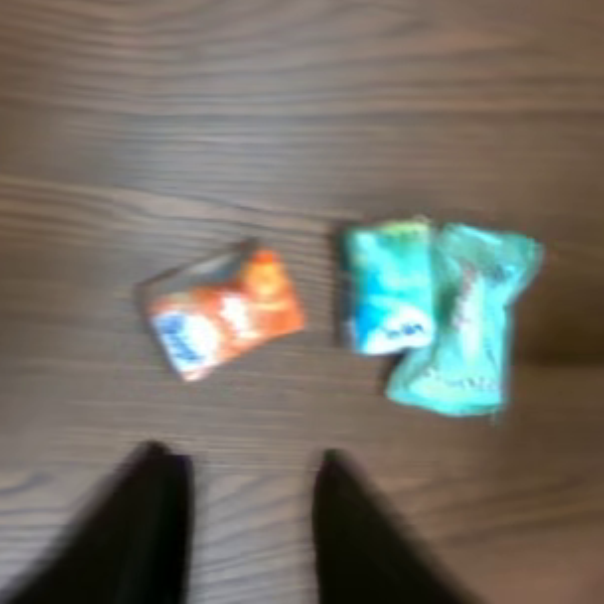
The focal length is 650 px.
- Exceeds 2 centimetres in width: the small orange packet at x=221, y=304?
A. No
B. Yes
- B
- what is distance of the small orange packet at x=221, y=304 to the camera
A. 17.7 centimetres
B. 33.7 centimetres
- B
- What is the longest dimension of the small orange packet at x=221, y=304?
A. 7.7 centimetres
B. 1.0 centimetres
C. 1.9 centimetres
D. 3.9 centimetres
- A
